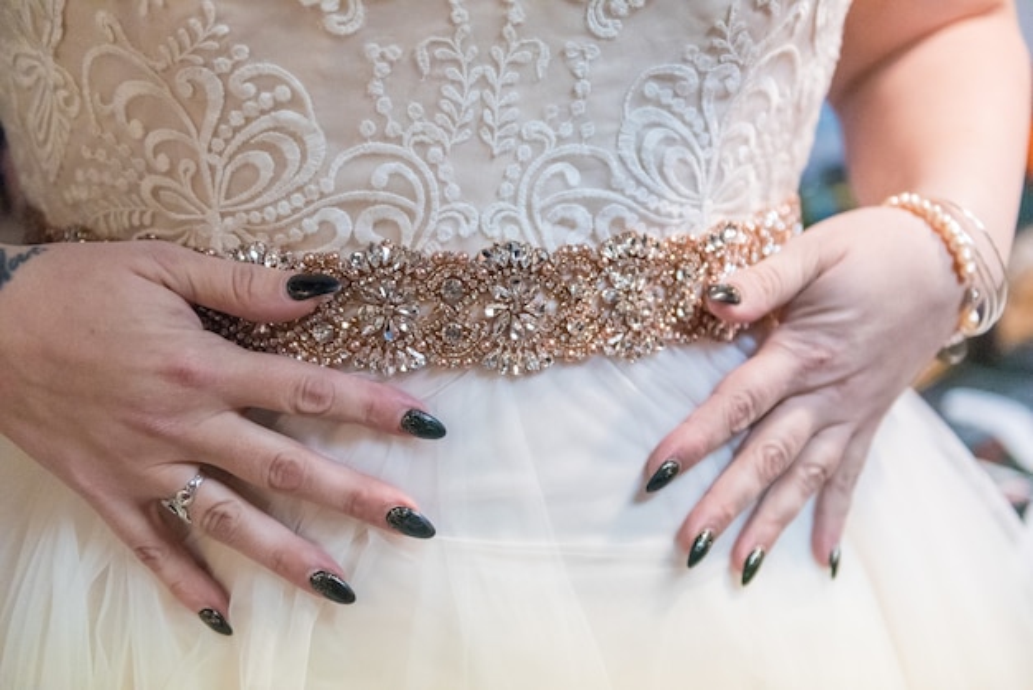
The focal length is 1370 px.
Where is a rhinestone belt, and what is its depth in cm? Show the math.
Position in the image: (507, 297)
Edge pixels: (65, 238), (797, 231)
Apparent span = √((797 - 65)² + (238 - 231)²) = 732 px
Actual span ≈ 27.0 cm
Distance = focal length · actual span / apparent span = 1370 · 27.0 / 732 = 50.5 cm
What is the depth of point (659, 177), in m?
0.515
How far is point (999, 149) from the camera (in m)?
0.609
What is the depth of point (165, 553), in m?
0.499
